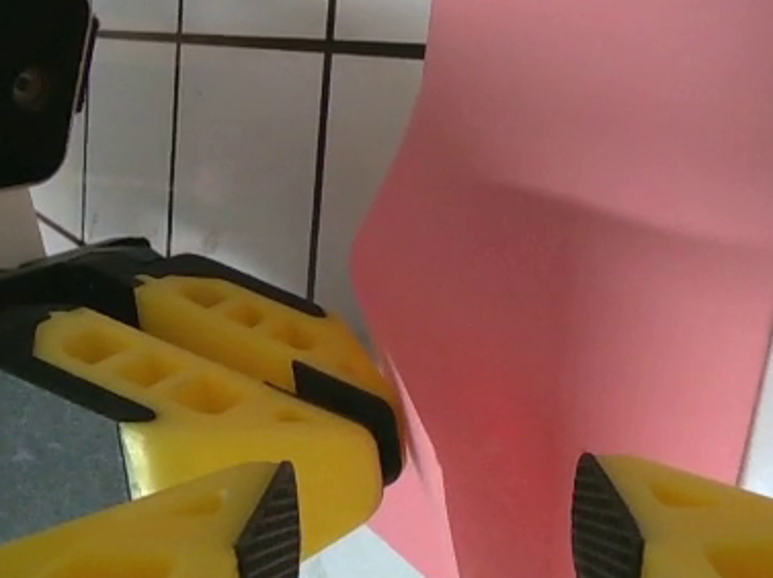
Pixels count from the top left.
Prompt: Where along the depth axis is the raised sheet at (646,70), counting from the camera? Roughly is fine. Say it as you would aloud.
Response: fifteen centimetres

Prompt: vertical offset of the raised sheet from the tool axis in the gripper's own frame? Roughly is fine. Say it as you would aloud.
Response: up by three centimetres

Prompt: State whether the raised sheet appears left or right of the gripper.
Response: right

